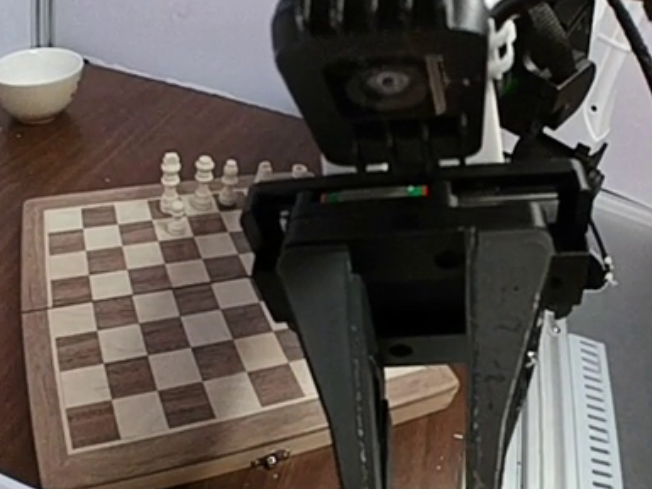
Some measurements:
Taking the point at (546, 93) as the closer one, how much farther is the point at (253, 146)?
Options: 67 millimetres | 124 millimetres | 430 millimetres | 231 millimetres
430 millimetres
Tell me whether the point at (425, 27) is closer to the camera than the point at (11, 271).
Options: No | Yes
Yes
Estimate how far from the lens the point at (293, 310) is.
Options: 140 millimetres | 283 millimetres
140 millimetres
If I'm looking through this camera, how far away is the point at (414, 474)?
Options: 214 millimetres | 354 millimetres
354 millimetres
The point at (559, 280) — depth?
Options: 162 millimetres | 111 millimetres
162 millimetres
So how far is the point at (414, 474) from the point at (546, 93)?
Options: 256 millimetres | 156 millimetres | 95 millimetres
256 millimetres
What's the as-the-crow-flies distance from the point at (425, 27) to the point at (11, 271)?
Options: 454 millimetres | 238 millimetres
454 millimetres
